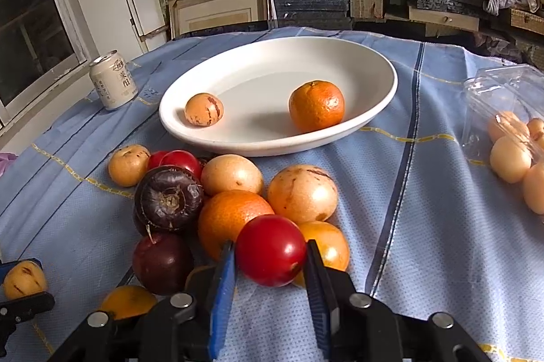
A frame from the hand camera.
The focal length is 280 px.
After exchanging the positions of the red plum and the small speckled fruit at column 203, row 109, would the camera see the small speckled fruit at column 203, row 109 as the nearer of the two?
Yes.
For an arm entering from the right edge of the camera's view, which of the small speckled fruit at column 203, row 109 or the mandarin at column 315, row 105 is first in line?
The mandarin.
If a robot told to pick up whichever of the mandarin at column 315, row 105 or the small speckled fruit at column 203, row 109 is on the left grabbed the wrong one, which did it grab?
The mandarin.
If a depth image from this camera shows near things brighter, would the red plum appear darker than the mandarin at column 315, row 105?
No.
